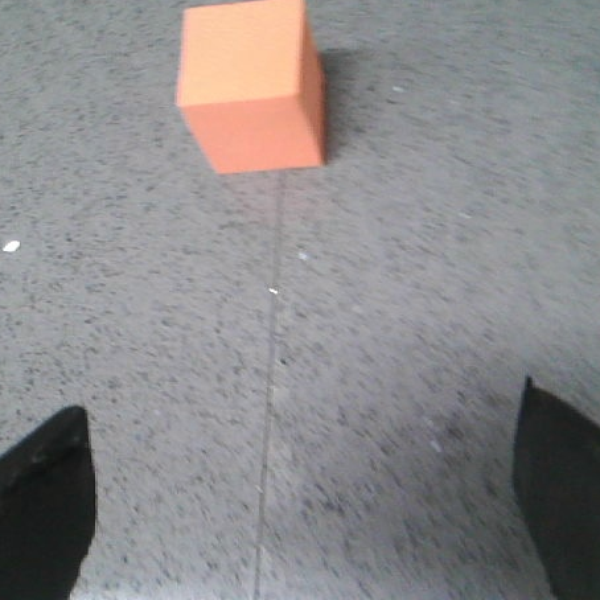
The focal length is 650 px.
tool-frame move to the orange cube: Left 24 millimeters, up 41 millimeters, forward 214 millimeters
